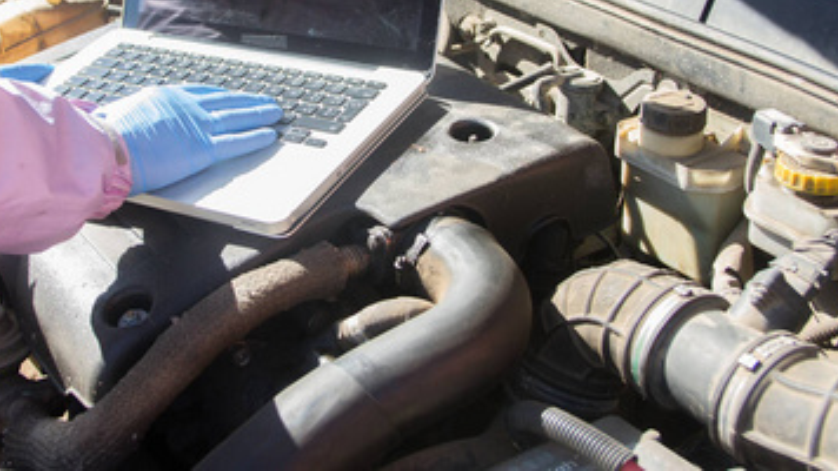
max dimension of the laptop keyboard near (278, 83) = 0.9 ft.
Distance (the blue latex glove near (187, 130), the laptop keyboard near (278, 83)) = 0.5 ft.
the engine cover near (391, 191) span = 1.6 ft.
